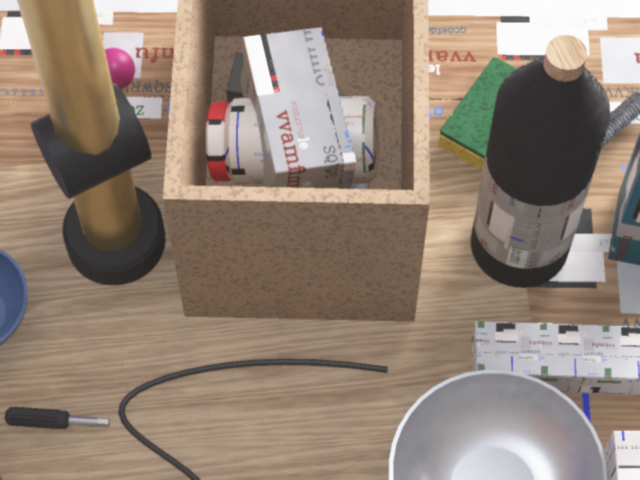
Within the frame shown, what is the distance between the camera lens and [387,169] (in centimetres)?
149.3

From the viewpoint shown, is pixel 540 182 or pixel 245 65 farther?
pixel 245 65

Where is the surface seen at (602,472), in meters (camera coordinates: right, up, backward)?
(0.227, -0.187, -1.323)

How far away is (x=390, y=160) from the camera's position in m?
1.497

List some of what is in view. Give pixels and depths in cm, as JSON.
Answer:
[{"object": "screwdriver", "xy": [50, 418], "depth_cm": 137.3}]

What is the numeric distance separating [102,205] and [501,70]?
40.2cm

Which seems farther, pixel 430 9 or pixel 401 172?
pixel 430 9

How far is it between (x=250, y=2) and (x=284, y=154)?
0.860 ft

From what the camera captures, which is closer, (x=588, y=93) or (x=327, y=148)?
(x=588, y=93)

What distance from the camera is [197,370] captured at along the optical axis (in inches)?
55.26

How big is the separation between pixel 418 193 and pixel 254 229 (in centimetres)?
13.4

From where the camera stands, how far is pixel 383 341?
142.2 centimetres

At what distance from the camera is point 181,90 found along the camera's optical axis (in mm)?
1277

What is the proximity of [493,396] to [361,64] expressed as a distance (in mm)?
356

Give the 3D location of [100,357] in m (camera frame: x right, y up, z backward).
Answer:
(-0.189, -0.101, -1.415)

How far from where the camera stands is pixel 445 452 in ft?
4.500

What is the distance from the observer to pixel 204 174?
57.81 inches

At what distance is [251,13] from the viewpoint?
1521 mm
